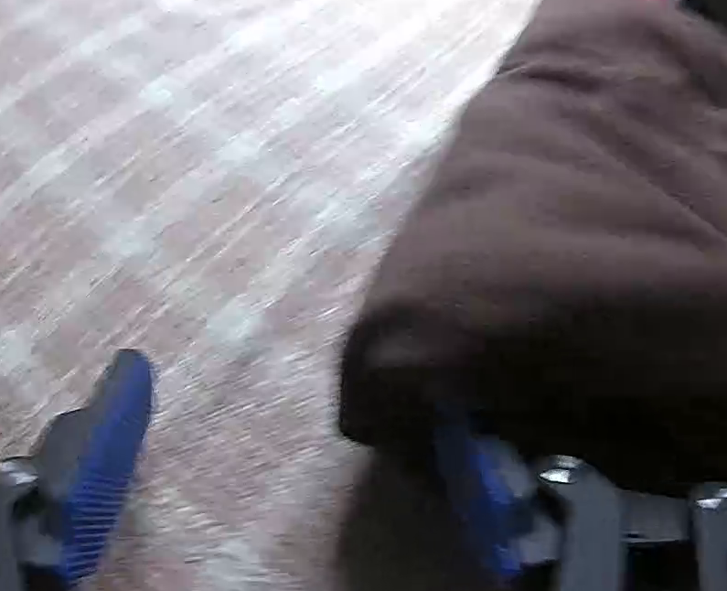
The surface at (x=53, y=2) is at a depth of 17.8 centimeters.
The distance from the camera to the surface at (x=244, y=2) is 19.9 centimeters.
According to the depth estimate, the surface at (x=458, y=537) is 12.7 centimeters from the camera.
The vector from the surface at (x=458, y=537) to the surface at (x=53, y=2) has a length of 23.5 centimeters.
